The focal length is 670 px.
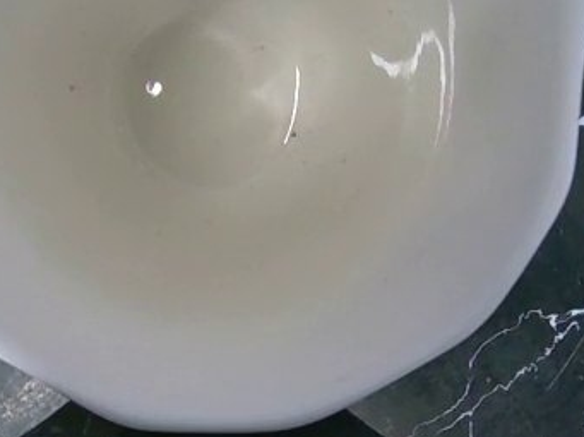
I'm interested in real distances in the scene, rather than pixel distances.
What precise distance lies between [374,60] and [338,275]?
2.8cm

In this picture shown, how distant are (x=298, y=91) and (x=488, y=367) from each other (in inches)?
5.96

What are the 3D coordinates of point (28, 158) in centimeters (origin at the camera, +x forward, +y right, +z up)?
(8.4, -3.4, 0.8)

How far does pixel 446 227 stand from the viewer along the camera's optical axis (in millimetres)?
84

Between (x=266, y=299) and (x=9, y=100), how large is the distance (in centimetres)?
4.1

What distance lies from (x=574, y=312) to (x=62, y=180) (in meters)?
0.182

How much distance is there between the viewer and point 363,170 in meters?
0.091

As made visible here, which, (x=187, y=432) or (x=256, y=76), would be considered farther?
(x=256, y=76)

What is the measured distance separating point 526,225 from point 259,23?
0.047m

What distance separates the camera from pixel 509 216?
81mm

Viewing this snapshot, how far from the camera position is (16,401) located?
116 millimetres

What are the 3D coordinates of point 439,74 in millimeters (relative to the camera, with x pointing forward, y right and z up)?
(85, 18, 17)

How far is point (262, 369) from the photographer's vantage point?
0.082 m

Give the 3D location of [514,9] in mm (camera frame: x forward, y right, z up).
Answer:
(79, 25, 23)

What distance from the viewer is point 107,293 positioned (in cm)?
8.3

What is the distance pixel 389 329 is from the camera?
8.2 cm

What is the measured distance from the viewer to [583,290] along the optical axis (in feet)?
0.720

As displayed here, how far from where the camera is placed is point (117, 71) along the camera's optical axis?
96 mm
